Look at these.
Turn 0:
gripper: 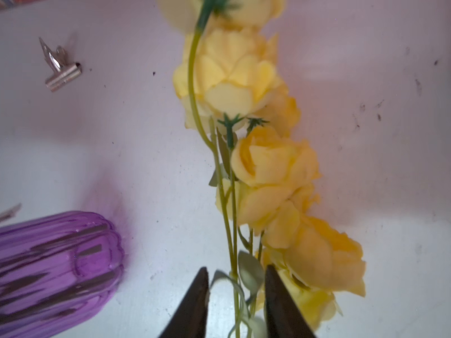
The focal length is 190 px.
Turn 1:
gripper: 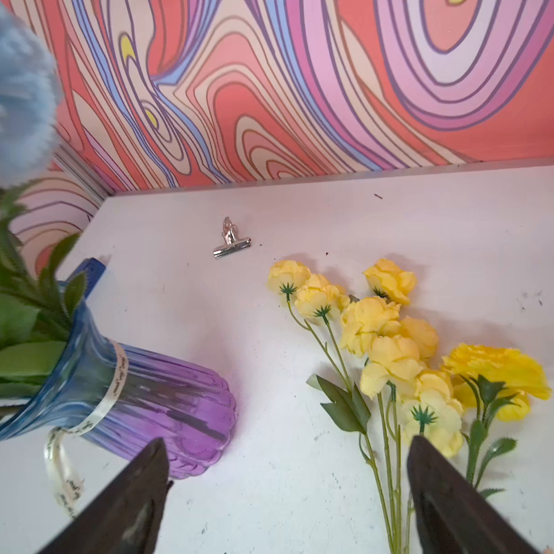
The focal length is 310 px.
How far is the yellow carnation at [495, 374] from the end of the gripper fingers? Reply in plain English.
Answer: About 23.1 centimetres from the yellow carnation at [495, 374].
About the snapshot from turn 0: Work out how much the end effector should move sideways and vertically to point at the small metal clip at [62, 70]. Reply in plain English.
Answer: 25.9 centimetres left and 8.5 centimetres up in the end effector's frame.
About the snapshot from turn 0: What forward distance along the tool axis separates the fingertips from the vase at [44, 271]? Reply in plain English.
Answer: Roughly 3.8 centimetres ahead of the tips.
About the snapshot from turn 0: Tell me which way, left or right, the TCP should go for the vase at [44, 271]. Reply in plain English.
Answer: It's left for the vase at [44, 271].
